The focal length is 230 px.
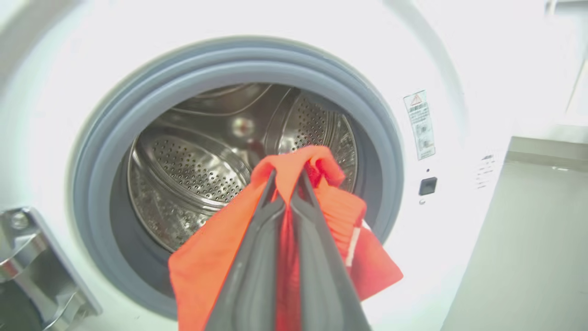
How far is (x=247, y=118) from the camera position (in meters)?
0.57

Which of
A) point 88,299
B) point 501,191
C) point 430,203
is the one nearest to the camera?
point 88,299

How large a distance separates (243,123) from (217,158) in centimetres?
11.7

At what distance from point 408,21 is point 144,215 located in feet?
1.24

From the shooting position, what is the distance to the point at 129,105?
173mm

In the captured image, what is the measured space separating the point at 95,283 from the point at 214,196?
1.377 ft

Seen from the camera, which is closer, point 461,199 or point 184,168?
point 461,199

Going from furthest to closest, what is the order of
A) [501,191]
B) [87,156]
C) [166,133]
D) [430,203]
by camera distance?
[501,191] > [166,133] > [430,203] > [87,156]

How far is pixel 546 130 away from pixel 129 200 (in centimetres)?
212.4

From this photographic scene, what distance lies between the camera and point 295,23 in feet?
0.58

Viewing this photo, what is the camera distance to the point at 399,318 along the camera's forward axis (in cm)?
36.5

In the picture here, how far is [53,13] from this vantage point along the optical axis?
0.14m

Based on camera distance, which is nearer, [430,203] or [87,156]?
[87,156]

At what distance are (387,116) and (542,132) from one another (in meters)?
1.89

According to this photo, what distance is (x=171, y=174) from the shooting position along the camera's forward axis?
59.7 cm

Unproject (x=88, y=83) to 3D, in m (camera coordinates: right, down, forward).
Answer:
(-0.149, -0.055, 0.162)

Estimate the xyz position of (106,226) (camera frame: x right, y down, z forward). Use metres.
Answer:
(-0.173, 0.063, 0.207)

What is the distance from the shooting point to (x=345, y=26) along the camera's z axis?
0.605ft

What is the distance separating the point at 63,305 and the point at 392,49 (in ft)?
1.30

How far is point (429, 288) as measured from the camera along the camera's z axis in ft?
1.14

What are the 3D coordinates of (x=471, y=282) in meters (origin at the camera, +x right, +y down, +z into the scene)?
(0.526, 0.361, 0.647)

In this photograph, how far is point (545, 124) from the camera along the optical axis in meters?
1.35
